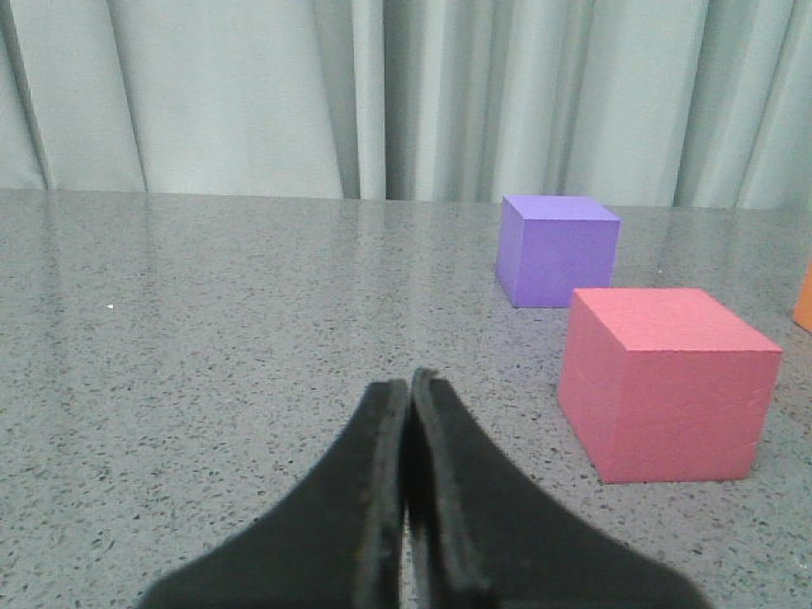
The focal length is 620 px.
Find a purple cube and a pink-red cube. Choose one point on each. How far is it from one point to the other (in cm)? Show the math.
Purple cube: at (557, 249), depth ≈ 38.8 cm
Pink-red cube: at (666, 400), depth ≈ 23.4 cm
Offset in the image plane ≈ 6.3 cm
Depth offset = 38.8 − 23.4 = 15.4 cm
Total distance = √(offset in the image plane² + depth offset²) = √(6.3² + 15.4²) = 16.6 cm
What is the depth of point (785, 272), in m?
0.486
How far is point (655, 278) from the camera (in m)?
0.462
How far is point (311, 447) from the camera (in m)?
0.259
